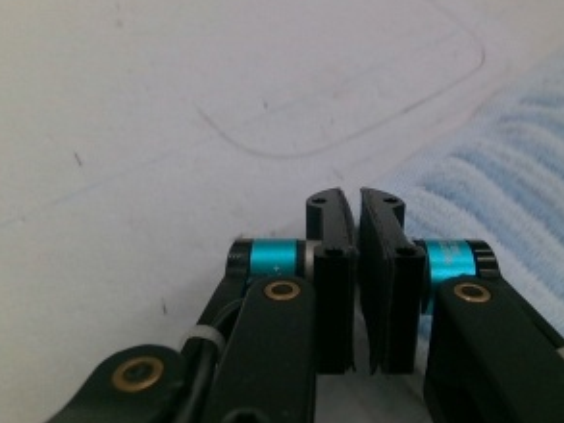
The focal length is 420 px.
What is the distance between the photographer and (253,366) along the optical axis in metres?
0.06

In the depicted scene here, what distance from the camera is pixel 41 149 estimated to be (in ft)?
0.44

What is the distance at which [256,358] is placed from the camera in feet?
0.18

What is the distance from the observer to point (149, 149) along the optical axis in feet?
0.46

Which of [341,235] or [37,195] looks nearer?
[341,235]

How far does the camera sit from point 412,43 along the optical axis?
192 mm

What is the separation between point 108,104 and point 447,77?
0.14 m

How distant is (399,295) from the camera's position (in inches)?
3.04

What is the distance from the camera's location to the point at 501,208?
0.14m

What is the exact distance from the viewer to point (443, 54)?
19.0cm

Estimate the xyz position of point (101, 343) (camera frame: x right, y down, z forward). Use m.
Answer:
(-0.044, 0.032, 0.105)

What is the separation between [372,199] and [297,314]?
4.2 cm

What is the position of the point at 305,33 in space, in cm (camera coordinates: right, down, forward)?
(1.1, -8.0, 18.5)

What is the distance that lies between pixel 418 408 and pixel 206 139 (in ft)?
0.34

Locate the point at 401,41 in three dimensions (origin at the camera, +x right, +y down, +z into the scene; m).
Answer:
(0.056, -0.080, 0.191)

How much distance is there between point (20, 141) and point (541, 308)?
0.549 ft

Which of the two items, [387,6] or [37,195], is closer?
[37,195]

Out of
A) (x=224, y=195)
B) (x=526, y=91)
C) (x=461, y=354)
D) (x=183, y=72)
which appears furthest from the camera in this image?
(x=526, y=91)

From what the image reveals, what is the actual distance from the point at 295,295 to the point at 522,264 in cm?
9.6

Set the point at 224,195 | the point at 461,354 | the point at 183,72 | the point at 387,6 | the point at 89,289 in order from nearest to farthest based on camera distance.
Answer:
the point at 461,354 < the point at 89,289 < the point at 224,195 < the point at 183,72 < the point at 387,6

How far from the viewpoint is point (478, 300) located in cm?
6.7

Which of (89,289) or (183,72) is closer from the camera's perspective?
(89,289)

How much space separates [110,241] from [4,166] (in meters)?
0.04
